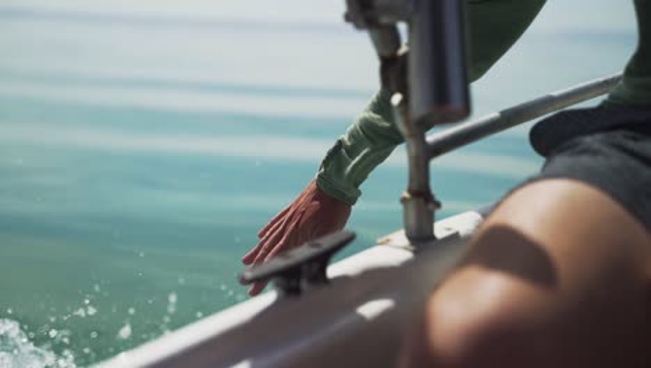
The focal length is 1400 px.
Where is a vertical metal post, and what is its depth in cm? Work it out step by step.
Pixel: (418, 177)
Edge pixels: (405, 96), (423, 241)
Size in the image = √((423 - 405)² + (241 - 96)²) = 146 px
Physical size ≈ 21.0 cm
Depth = focal length · physical size / size in the image = 1400 · 21.0 / 146 = 201.4 cm
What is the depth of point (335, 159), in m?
2.571
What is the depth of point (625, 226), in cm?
174.3
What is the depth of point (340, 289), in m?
1.937
